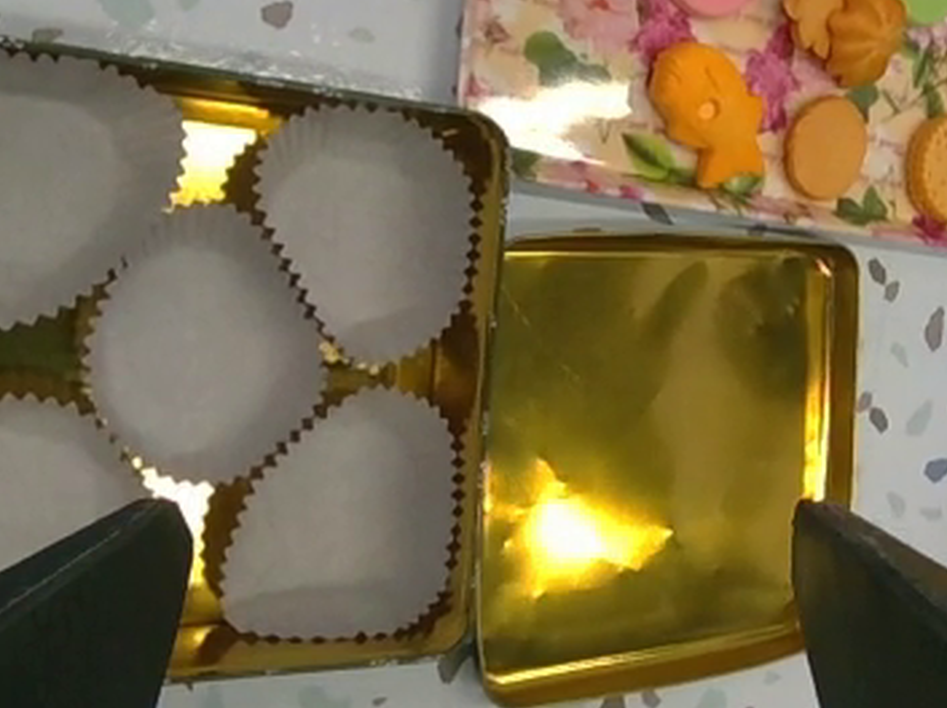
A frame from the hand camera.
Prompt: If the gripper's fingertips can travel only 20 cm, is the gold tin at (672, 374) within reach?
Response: no

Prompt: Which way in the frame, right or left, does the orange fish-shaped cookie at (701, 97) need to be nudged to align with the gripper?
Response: left

